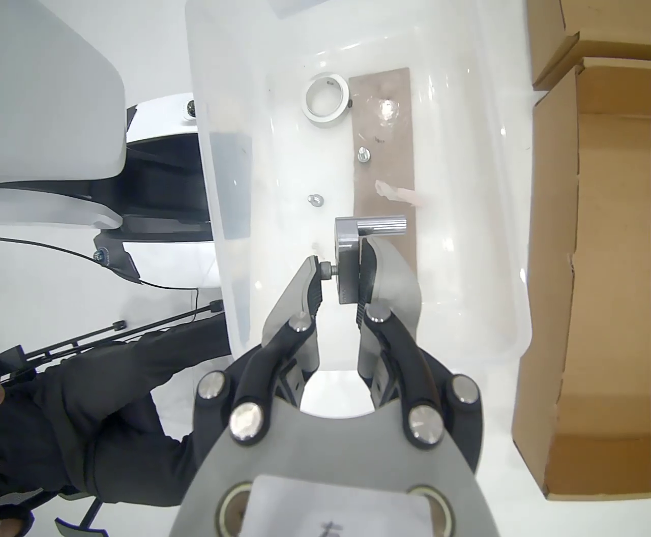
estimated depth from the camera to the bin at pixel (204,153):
17cm
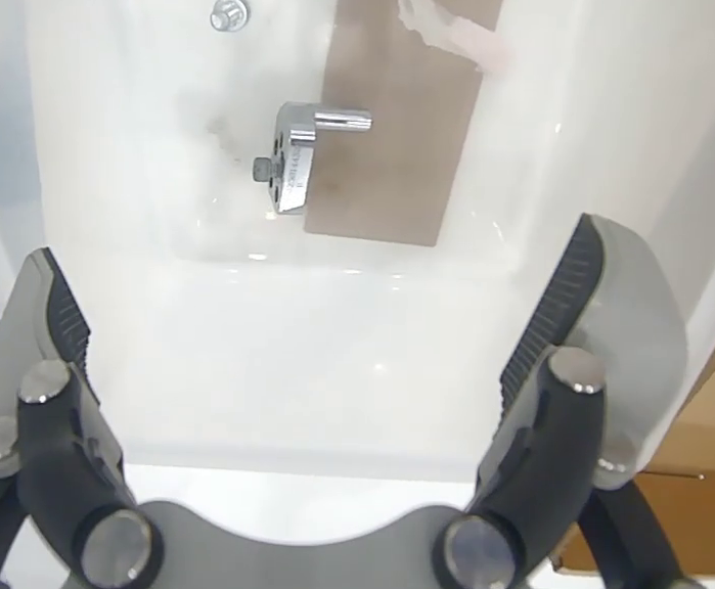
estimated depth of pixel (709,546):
32cm
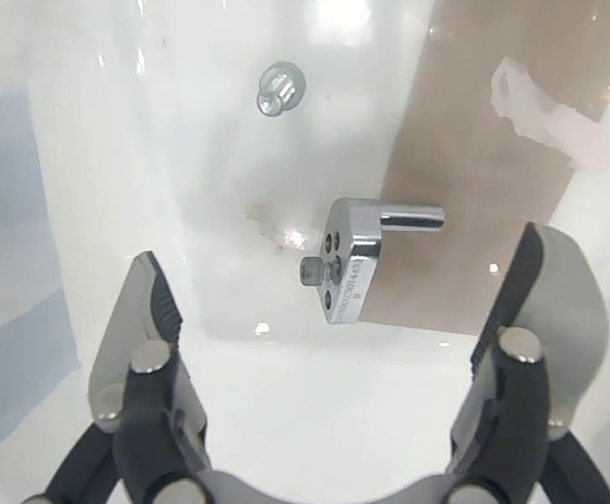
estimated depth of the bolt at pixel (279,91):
12cm
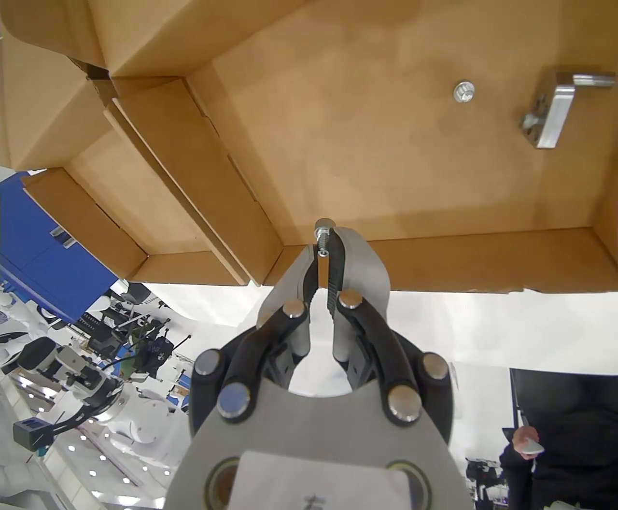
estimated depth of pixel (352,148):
19cm
